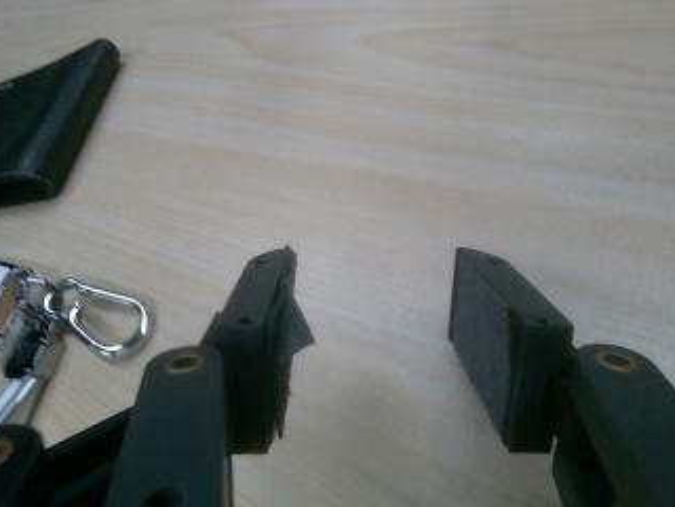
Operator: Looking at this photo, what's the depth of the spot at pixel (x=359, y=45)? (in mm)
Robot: 193 mm
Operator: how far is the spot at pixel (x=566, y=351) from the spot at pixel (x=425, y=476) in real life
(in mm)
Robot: 51 mm
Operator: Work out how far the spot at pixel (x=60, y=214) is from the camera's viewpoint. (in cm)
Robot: 20.7 cm
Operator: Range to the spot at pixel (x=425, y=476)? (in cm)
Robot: 10.3 cm
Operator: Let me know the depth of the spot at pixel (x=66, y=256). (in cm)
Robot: 18.9 cm
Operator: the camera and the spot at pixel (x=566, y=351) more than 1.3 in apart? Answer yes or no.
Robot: Yes
